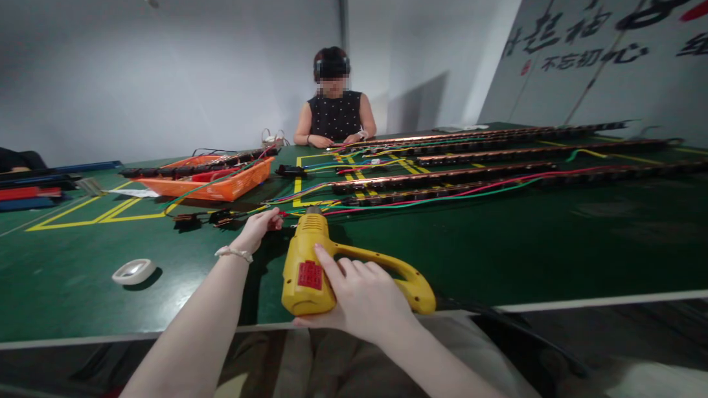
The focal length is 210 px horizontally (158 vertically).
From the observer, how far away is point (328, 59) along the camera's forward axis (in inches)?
36.92

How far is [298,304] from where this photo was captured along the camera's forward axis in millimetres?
229

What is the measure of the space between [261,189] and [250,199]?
0.093 metres

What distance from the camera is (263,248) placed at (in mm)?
376

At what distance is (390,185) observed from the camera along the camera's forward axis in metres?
0.615

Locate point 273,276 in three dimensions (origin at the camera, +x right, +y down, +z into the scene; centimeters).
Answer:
(-12.9, 16.6, 32.5)

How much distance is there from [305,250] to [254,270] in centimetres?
11.8

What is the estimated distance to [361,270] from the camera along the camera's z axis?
0.891 ft

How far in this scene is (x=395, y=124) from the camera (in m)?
2.830

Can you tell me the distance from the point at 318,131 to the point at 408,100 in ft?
6.628

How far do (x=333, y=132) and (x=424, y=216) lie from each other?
1021 millimetres

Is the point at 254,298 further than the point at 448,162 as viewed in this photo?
No

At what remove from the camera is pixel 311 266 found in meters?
0.257

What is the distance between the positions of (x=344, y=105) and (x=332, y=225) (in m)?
1.110

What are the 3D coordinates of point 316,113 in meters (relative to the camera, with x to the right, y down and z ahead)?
(-0.220, -0.681, 1.192)

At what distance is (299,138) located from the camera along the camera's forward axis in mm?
1205

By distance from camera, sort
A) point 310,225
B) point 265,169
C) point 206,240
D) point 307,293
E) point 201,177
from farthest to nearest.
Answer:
point 265,169
point 201,177
point 206,240
point 310,225
point 307,293

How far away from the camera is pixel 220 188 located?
510mm

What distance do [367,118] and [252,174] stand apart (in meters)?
0.931

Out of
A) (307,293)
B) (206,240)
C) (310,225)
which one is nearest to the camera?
(307,293)

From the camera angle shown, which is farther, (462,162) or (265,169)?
(462,162)

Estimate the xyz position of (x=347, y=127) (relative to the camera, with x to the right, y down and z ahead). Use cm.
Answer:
(-4.2, -57.9, 125.7)

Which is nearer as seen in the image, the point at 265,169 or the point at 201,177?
the point at 201,177
